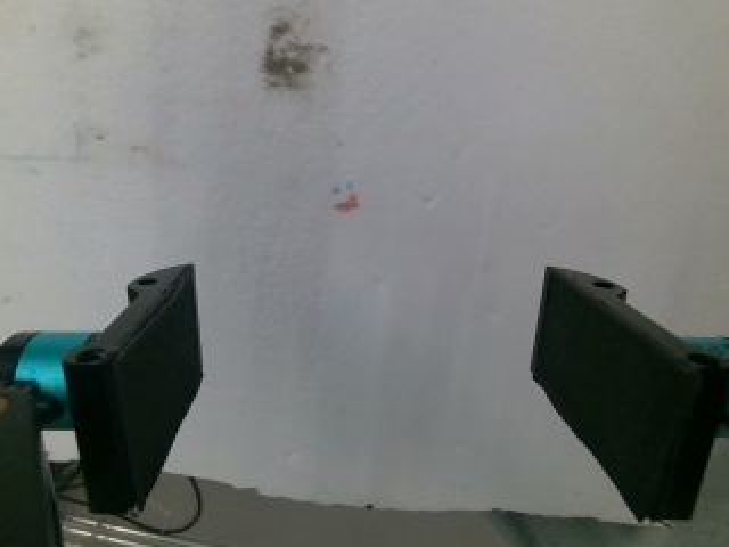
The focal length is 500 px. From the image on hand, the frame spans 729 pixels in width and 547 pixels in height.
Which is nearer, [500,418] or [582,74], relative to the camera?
[582,74]

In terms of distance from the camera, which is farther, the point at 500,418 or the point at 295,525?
the point at 295,525

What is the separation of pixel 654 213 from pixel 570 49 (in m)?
0.063

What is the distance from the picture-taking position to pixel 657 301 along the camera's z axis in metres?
0.189

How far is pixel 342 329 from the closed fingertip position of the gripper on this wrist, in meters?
0.084

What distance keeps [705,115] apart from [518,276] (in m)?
0.078

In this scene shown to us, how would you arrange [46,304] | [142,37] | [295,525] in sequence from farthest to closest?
[295,525]
[46,304]
[142,37]

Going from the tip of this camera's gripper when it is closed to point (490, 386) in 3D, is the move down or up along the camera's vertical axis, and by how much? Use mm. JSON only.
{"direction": "down", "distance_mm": 37}

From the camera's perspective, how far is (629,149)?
174mm

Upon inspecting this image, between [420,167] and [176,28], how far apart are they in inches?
3.85

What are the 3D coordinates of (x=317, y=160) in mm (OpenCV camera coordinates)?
(-17, -41, 177)

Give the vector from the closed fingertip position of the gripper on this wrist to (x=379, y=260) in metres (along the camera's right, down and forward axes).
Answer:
(0.006, -0.012, 0.074)

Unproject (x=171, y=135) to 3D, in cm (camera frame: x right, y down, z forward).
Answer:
(-7.1, -5.1, 17.6)

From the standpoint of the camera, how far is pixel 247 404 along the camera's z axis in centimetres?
20.8

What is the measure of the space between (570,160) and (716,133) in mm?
46

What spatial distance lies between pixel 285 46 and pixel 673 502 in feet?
0.525

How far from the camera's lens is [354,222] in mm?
184

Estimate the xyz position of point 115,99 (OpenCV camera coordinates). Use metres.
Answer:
(-0.091, -0.064, 0.173)

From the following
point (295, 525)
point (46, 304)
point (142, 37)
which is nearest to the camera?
point (142, 37)

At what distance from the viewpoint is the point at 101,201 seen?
7.23 inches

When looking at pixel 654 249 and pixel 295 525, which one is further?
pixel 295 525

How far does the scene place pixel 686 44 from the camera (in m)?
0.165

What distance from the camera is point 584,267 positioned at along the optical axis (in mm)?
187

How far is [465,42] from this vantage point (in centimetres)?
16.6

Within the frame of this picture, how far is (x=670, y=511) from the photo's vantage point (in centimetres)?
7.4

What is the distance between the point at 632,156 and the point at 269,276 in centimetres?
13.4

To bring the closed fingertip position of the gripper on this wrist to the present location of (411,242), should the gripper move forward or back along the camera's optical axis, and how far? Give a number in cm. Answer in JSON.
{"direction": "forward", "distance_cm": 7.2}
